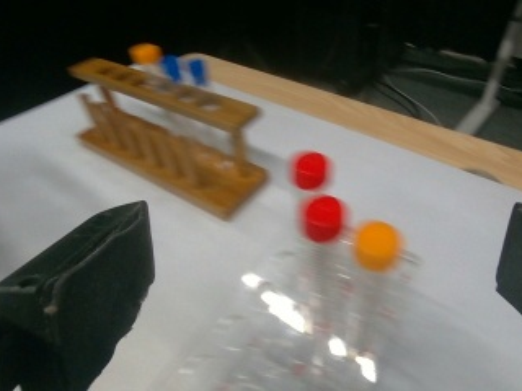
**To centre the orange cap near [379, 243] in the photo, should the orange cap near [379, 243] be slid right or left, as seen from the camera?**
Left.

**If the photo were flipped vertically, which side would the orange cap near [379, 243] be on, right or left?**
Right.

